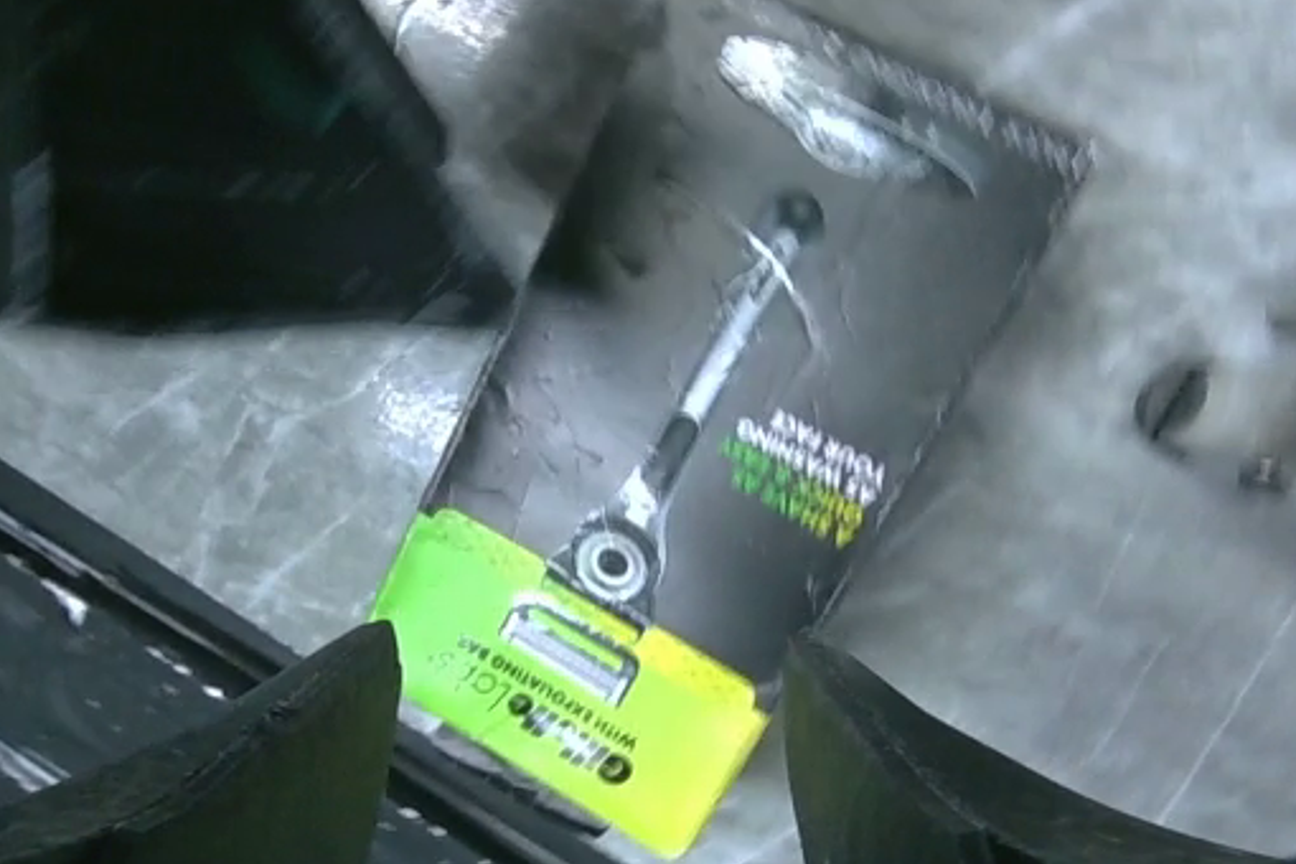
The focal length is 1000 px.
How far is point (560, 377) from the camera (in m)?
0.230
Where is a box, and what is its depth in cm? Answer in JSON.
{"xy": [806, 227], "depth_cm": 21.2}
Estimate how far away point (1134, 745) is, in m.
0.262
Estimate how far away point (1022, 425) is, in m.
0.257
